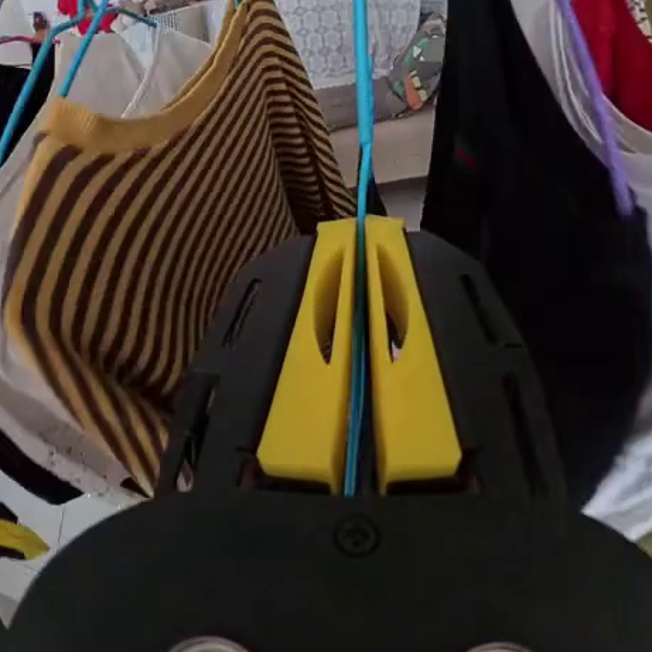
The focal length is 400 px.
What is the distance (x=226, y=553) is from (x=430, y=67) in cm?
151.5

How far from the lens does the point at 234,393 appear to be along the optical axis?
75 millimetres

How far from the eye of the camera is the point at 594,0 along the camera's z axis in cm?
17.8

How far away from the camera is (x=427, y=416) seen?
0.070 m

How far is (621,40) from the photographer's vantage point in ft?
0.587

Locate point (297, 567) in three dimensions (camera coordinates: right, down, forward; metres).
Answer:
(-0.004, 0.033, 0.050)

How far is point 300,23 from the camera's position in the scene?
1459 mm

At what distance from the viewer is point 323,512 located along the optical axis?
55mm

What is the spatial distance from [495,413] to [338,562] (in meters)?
0.037

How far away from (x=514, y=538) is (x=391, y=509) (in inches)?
0.71

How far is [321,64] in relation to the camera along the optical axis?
1.579 metres

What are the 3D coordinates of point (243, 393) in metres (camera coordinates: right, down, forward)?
(-0.015, 0.013, 0.075)

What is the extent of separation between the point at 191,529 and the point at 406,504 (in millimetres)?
31

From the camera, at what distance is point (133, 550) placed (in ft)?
0.167

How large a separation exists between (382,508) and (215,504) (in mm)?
24

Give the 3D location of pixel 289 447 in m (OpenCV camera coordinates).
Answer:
(-0.006, 0.021, 0.069)

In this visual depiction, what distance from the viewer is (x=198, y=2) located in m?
1.411

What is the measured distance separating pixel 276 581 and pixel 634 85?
0.323 m
